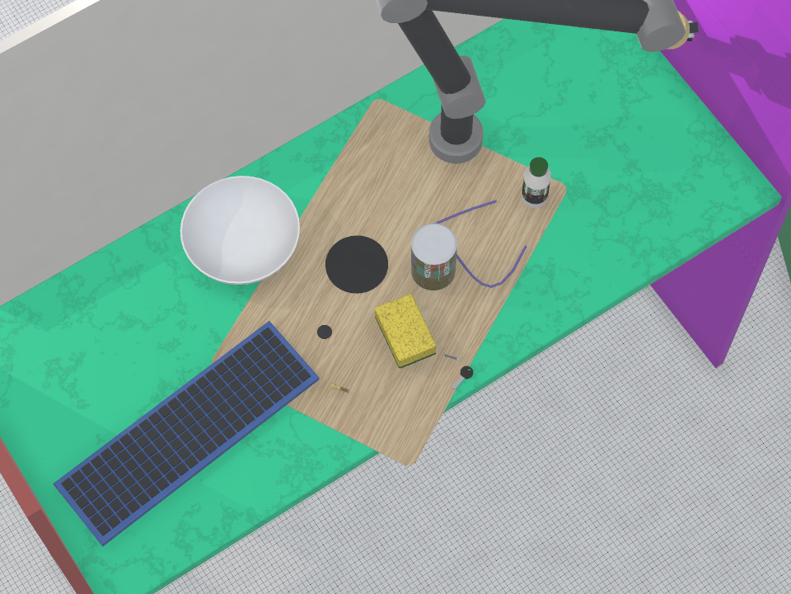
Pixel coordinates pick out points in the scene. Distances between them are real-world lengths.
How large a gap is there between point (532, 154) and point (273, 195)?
451mm

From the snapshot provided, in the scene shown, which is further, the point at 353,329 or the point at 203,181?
the point at 203,181

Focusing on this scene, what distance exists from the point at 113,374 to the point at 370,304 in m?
0.43

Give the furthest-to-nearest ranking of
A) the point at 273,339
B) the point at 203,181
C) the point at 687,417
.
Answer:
1. the point at 687,417
2. the point at 203,181
3. the point at 273,339

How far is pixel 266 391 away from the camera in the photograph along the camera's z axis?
9.479 feet

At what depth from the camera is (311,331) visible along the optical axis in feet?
9.68

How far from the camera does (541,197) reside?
3.01 meters

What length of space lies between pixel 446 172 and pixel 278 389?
48.8 cm

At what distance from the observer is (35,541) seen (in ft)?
11.79

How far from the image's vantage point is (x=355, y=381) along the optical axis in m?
2.91

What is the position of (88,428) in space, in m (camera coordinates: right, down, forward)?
(-0.492, 0.211, 2.884)

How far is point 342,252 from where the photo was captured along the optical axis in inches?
118.23

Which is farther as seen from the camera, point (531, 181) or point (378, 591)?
point (378, 591)

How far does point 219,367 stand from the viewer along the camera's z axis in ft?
9.54

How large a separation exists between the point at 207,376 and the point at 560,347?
1075 mm

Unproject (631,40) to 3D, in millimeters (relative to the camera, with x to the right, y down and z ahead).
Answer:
(417, -453, 3175)

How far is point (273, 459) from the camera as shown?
2.86 m
